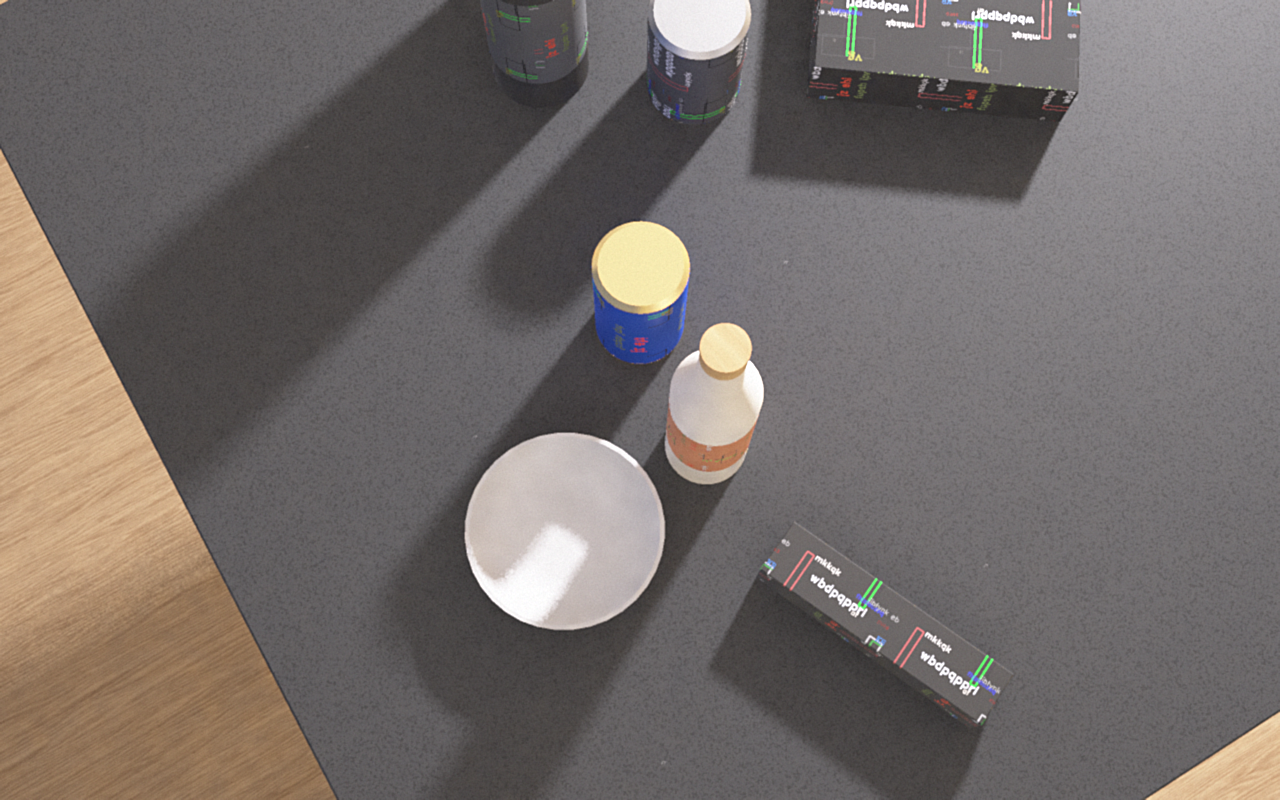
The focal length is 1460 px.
Question: Please give distance of the box at pixel <885, 626> from the can at pixel <640, 291>. Give it in cm. Answer in JSON.
Answer: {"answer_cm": 28.4}

Question: What's the distance from my viewpoint to the bowl at pixel <564, 531>, in cm? Answer in JSON.
Answer: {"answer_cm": 104.9}

Question: What's the camera depth reading for the can at pixel <640, 291>, in cm? Answer in JSON.
Answer: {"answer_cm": 97.4}

Question: From this vantage point, how far off is the box at pixel <885, 626>, in cm? Answer in JSON.
Answer: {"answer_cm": 100.0}

